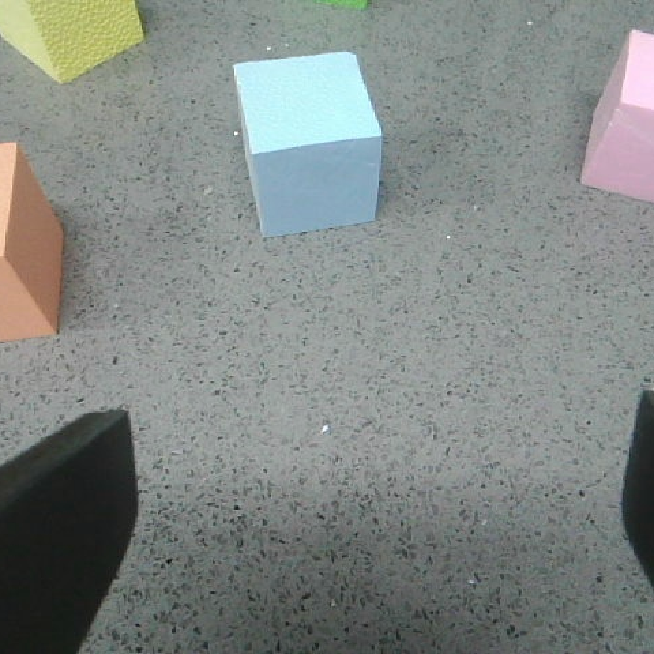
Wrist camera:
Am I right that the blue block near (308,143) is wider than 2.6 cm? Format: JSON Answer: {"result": true}
